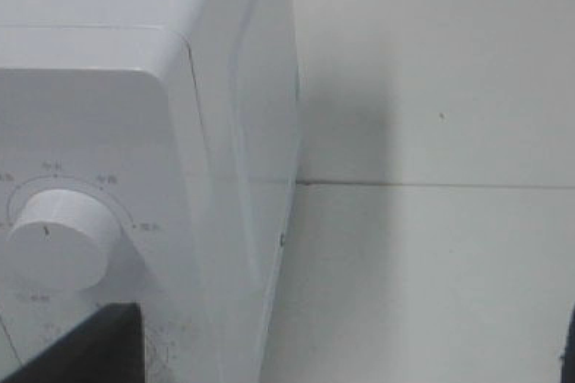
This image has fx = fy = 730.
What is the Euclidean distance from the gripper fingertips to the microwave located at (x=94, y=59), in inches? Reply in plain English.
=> The microwave located at (x=94, y=59) lies roughly 6.7 in from the fingertips.
